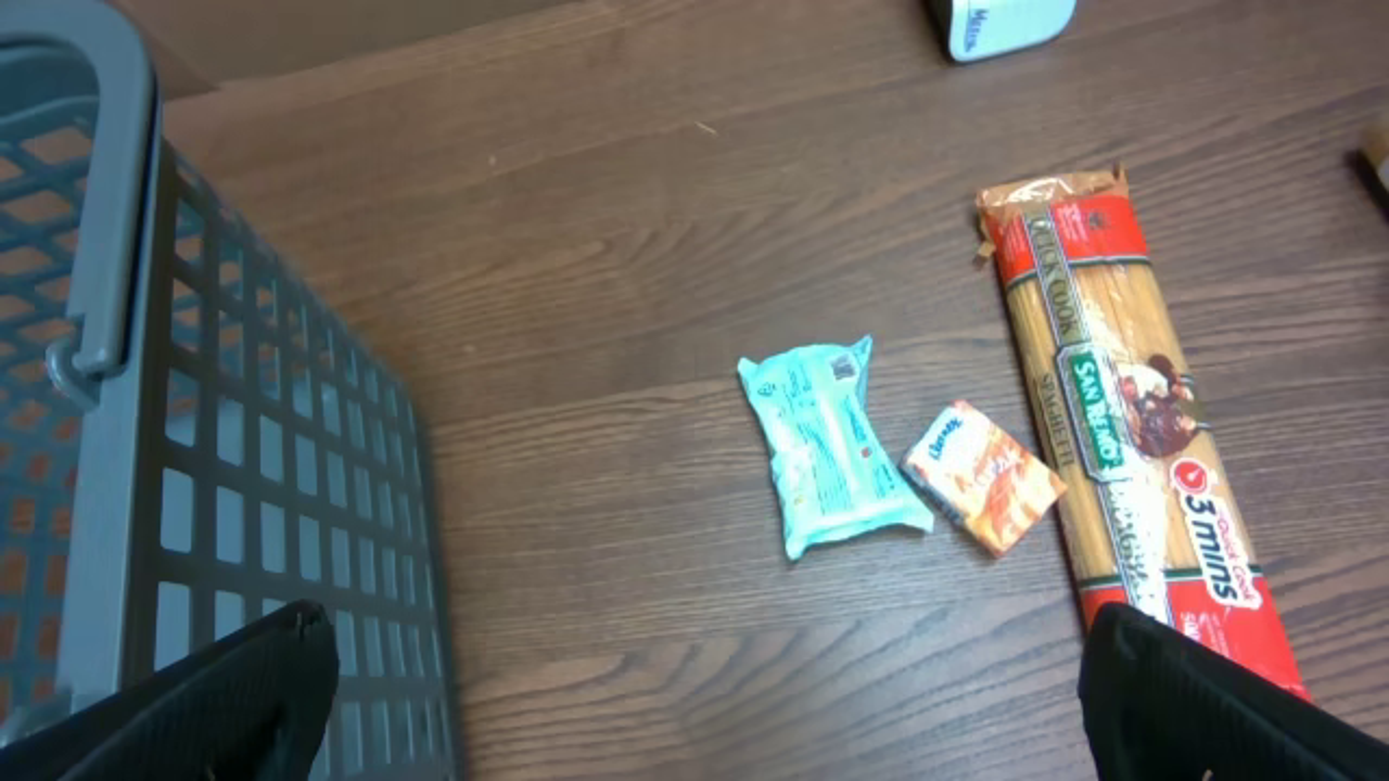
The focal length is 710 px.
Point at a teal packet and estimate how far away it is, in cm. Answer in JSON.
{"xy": [847, 495], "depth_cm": 39.1}
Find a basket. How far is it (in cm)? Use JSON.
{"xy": [213, 452], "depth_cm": 23.9}
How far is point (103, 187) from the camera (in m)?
0.213
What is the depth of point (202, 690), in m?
0.070
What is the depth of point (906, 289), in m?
0.463
